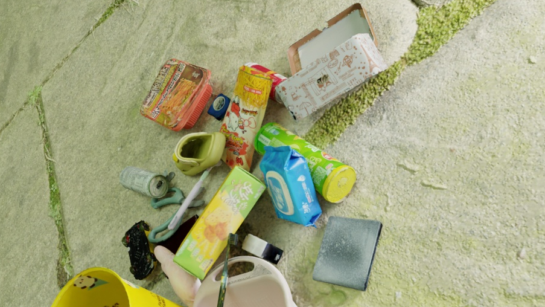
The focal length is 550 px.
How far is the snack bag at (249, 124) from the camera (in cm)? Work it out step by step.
Endpoints: (256, 70), (230, 168)
Actual span: about 21.0 cm
Apparent span = sqrt((256 - 230)^2 + (168 - 70)^2) = 101 px
Distance = focal length * actual span / apparent span = 550 * 21.0 / 101 = 114.4 cm
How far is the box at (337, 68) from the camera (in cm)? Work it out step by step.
Endpoints: (274, 94), (374, 34)
Actual span: about 22.2 cm
Apparent span = sqrt((374 - 274)^2 + (94 - 34)^2) = 117 px
Distance = focal length * actual span / apparent span = 550 * 22.2 / 117 = 104.4 cm
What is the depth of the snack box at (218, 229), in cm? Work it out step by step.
Endpoints: (251, 174), (185, 270)
Actual span: about 22.3 cm
Apparent span = sqrt((251 - 185)^2 + (270 - 174)^2) = 116 px
Distance = focal length * actual span / apparent span = 550 * 22.3 / 116 = 105.7 cm
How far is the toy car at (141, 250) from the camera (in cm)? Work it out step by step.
Endpoints: (135, 223), (145, 278)
Actual span: about 12.7 cm
Apparent span = sqrt((145 - 135)^2 + (278 - 223)^2) = 56 px
Distance = focal length * actual span / apparent span = 550 * 12.7 / 56 = 124.7 cm
